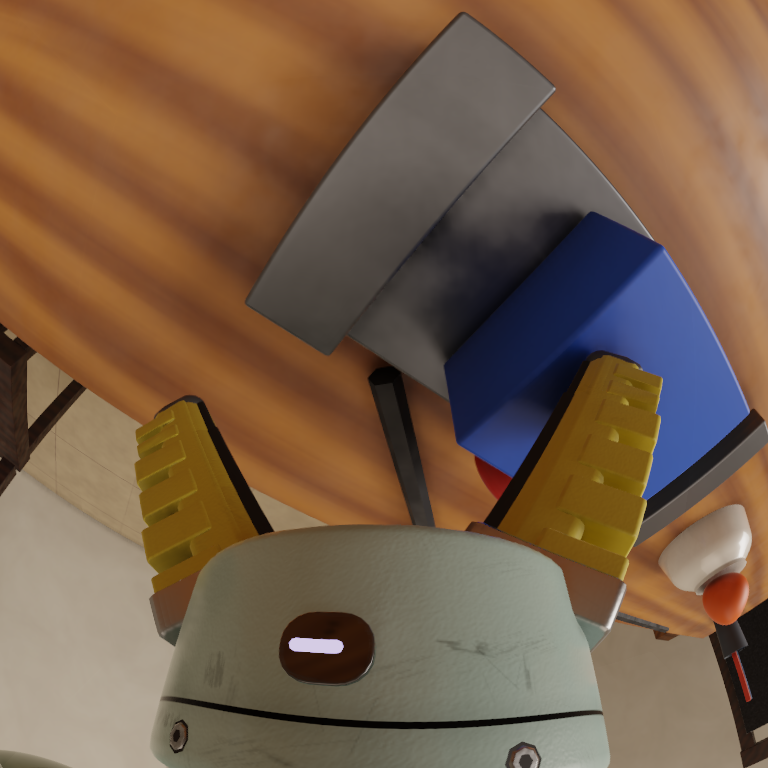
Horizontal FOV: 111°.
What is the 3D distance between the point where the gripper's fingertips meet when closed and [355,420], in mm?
94

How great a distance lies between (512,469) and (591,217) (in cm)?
9.7

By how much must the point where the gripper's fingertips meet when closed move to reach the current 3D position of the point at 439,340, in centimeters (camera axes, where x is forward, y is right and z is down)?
(4.6, 2.1, -2.8)

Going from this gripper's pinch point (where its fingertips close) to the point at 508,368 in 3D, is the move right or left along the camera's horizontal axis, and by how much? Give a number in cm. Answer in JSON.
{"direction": "right", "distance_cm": 3.8}

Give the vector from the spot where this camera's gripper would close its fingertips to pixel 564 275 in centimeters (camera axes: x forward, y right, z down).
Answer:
(0.3, 5.9, -4.6)

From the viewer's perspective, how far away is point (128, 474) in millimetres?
1445

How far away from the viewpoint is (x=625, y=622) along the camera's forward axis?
1.354 feet

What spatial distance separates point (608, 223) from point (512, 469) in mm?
93

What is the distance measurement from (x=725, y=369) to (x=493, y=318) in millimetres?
94

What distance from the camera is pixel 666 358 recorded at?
0.105 meters

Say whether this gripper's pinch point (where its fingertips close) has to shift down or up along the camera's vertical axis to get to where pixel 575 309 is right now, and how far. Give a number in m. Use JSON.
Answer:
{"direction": "up", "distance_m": 0.032}

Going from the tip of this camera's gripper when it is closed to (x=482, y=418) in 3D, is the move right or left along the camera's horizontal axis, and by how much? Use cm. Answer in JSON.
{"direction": "right", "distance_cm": 2.9}

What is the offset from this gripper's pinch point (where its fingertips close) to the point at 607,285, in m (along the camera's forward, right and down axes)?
(-0.019, 0.062, -0.038)

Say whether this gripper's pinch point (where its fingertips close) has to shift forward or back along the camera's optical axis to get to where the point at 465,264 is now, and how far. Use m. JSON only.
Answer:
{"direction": "forward", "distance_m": 0.027}

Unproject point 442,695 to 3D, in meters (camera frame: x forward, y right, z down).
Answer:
(0.028, 0.005, 0.028)

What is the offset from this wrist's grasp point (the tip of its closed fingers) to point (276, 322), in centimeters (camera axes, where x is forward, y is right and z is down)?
(2.7, -4.3, -3.3)

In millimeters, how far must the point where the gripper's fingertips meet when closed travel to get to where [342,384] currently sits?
82

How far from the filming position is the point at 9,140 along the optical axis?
113 mm

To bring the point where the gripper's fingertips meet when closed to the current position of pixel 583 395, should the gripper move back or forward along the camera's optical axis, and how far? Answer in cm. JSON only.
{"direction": "back", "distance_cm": 3.2}

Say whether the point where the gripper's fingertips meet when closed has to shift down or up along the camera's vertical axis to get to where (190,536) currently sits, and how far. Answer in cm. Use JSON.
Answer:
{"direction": "down", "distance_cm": 2.0}
